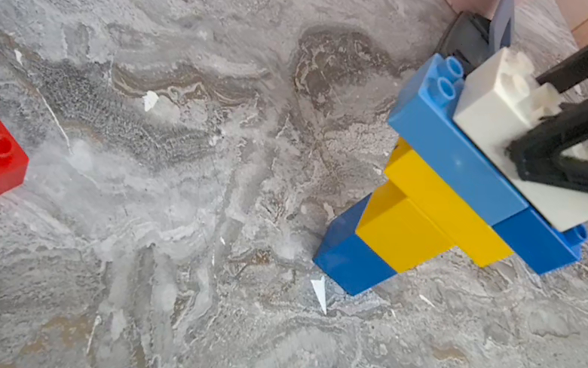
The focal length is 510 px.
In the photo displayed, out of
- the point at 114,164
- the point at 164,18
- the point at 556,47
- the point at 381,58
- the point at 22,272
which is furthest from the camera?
the point at 556,47

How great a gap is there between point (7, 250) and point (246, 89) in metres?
0.156

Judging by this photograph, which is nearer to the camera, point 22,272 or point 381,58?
point 22,272

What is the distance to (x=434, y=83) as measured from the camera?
0.191 metres

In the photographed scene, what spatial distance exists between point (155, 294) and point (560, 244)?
16.8 centimetres

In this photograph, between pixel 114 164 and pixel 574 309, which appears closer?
pixel 114 164

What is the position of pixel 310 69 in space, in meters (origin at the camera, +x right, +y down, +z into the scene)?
(0.011, -0.071, 0.346)

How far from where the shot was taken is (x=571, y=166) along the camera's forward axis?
0.170 m

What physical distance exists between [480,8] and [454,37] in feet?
0.206

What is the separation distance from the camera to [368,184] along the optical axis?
0.329 metres

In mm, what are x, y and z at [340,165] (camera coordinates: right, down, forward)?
(29, -10, 322)

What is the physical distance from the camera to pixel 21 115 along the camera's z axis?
0.224m

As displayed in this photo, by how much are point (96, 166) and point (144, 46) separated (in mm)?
76

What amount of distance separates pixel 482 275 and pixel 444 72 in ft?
0.660

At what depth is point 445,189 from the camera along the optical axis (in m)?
0.205

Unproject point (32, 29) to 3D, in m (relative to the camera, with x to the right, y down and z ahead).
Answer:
(-0.124, -0.068, 0.244)

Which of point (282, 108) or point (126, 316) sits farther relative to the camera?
point (282, 108)

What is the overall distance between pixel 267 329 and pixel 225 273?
3.3cm

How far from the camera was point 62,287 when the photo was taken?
203mm

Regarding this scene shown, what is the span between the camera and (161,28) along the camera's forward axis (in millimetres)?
289

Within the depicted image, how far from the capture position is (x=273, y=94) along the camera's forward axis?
12.43 inches

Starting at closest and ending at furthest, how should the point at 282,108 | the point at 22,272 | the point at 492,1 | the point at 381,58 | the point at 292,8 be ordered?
the point at 22,272
the point at 282,108
the point at 292,8
the point at 381,58
the point at 492,1

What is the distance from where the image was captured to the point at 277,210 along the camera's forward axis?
0.917 ft
